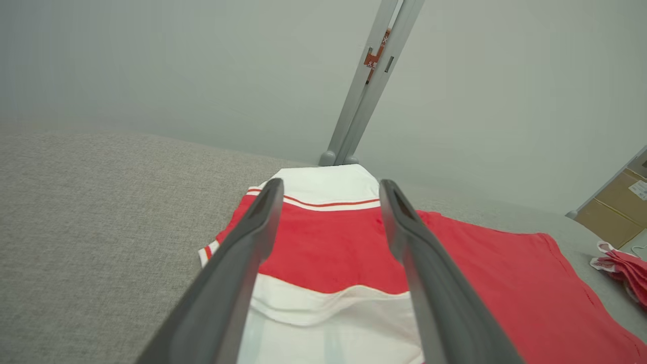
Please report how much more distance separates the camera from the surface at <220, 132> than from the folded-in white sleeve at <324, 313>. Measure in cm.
41.9
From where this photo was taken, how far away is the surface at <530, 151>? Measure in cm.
72.3
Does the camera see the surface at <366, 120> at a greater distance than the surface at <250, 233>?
yes
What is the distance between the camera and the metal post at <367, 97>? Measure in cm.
58.0
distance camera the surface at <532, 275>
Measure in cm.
27.4
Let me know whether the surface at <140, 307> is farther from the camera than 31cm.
no
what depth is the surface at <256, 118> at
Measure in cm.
58.0
